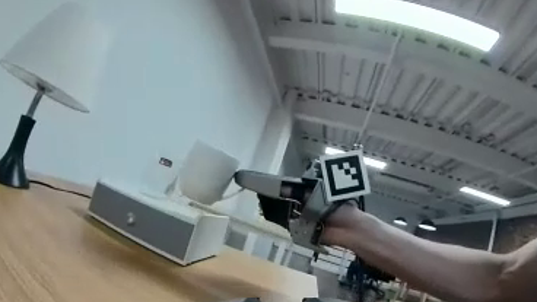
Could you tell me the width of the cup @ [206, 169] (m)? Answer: Measured across, the cup @ [206, 169] comes to 0.075 m.
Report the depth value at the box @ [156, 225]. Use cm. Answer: The range from the camera to the box @ [156, 225] is 32.7 cm.
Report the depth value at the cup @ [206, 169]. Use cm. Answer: In camera coordinates, the cup @ [206, 169] has a depth of 30.7 cm.
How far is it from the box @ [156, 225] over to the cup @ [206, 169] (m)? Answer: The distance separating the box @ [156, 225] and the cup @ [206, 169] is roughly 0.127 m.
